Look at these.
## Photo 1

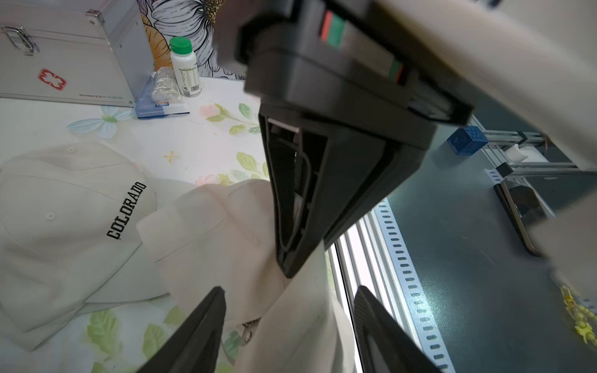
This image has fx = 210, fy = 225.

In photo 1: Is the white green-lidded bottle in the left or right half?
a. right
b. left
b
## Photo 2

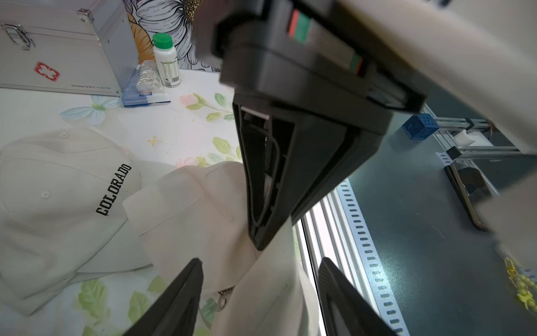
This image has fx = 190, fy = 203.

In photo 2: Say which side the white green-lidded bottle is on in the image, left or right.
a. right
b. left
b
